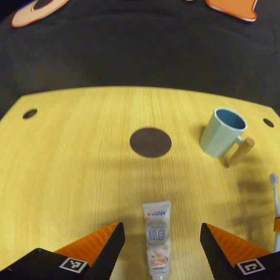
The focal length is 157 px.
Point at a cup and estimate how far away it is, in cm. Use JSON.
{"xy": [221, 131], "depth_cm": 27.0}
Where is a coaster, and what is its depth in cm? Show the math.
Position in the image: (150, 142)
Endpoints: (129, 142), (171, 142)
Size in the image = 171 − 129 = 42 px
Real size ≈ 8.7 cm
Depth = focal length × real size ÷ size in the image = 157 × 8.7 ÷ 42 = 32.5 cm
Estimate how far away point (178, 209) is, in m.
0.243
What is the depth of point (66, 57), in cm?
30.5
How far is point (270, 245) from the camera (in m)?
0.213
